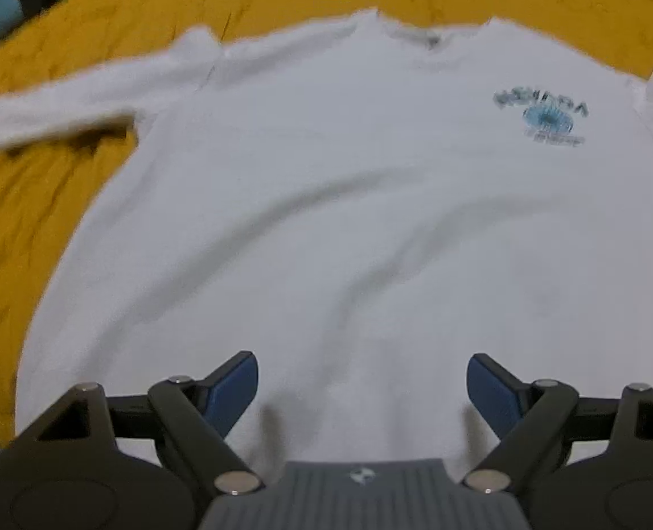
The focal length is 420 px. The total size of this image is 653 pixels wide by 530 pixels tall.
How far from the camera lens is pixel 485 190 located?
0.872ft

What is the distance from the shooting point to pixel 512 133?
0.318 meters

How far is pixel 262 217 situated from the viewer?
0.842ft

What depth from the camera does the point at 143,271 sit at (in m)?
0.240

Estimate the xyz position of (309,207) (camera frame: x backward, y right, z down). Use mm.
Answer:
(-263, -10, -35)

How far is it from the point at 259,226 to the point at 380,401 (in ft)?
0.419

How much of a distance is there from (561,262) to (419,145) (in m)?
0.139

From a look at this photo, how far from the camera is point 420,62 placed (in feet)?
1.331

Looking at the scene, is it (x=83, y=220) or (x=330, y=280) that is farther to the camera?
(x=83, y=220)

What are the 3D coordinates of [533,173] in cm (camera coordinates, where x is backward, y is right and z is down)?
(-28.0, 15.0, -6.8)

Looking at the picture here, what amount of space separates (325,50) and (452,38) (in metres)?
0.155

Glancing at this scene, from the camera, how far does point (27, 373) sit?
0.213 meters

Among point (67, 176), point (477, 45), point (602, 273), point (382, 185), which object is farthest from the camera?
point (477, 45)

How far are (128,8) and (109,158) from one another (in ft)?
1.626

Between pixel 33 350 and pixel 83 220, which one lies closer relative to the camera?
pixel 33 350

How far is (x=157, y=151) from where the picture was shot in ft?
1.047

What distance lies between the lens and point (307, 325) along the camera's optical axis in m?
0.208

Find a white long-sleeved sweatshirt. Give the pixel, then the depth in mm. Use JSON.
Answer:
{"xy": [369, 189], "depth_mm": 271}
